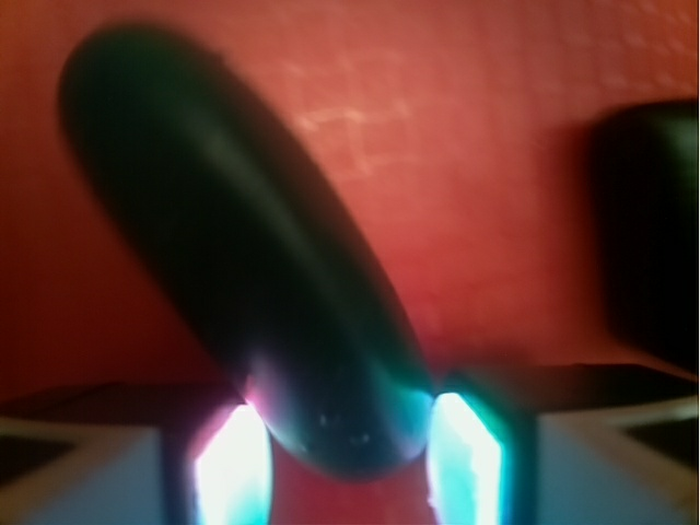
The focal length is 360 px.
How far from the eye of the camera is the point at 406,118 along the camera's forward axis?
7.4 centimetres

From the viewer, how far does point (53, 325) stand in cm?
7.1

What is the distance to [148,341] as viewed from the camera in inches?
2.91

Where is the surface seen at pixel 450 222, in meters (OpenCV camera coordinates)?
(0.026, -0.010, 0.079)

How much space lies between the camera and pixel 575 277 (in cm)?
8.6

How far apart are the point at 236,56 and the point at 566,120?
0.241 ft

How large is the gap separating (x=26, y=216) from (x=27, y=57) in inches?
1.23

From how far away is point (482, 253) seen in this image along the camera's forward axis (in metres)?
0.081

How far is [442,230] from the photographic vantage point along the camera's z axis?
79mm

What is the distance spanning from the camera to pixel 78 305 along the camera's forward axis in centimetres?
7.1

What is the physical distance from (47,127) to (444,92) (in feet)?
0.263

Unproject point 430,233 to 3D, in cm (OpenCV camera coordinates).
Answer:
(2.1, -0.7, 7.9)

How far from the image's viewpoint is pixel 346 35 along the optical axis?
0.069 metres

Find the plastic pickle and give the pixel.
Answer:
(235, 235)
